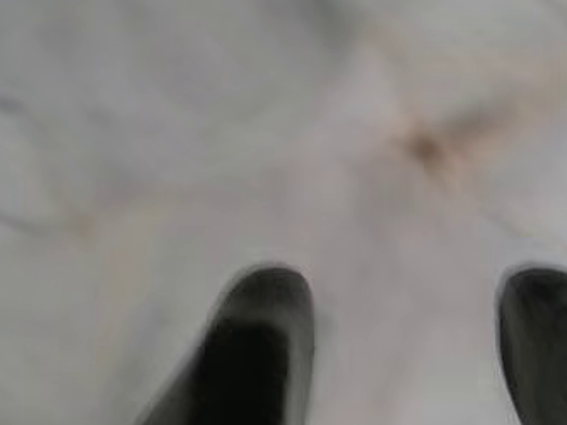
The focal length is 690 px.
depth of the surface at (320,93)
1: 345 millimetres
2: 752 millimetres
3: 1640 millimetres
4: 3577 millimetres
2

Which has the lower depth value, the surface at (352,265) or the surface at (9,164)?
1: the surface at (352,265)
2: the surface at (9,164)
1

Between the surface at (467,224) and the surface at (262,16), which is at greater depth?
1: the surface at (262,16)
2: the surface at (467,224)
1

